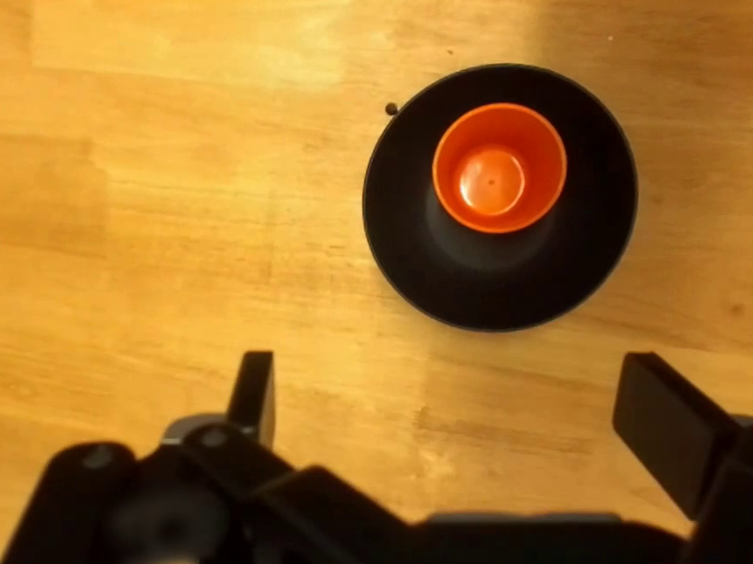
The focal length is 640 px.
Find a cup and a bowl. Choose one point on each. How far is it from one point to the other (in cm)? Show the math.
Cup: pixel (500, 164), depth ≈ 46.1 cm
Bowl: pixel (502, 299), depth ≈ 46.0 cm
Difference in the image plane ≈ 9.8 cm
Depth difference = 46.1 - 46.0 = 0.1 cm
Distance = √(difference in the image plane² + depth difference²) = √(9.8² + 0.1²) = 9.8 cm
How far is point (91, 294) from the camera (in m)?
0.557
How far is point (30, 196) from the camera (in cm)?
55.7
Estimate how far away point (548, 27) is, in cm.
45.8
